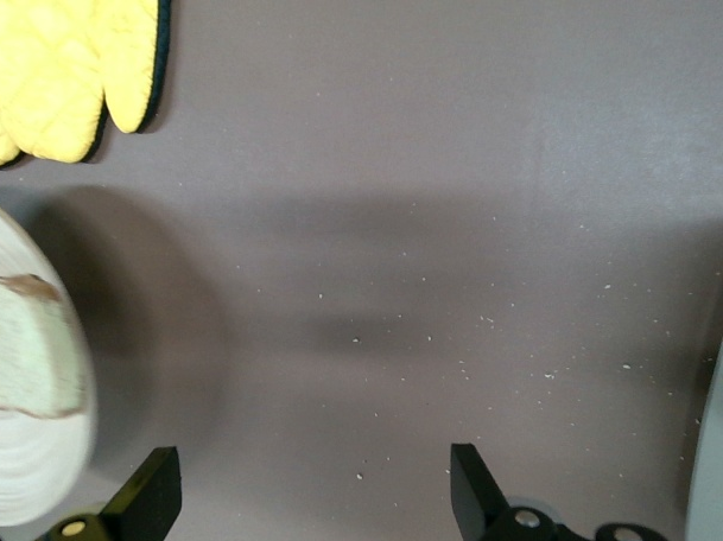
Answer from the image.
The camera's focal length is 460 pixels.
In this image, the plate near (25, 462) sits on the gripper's left.
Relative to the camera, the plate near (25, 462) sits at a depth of 41.5 cm.
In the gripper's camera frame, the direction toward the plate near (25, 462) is down.
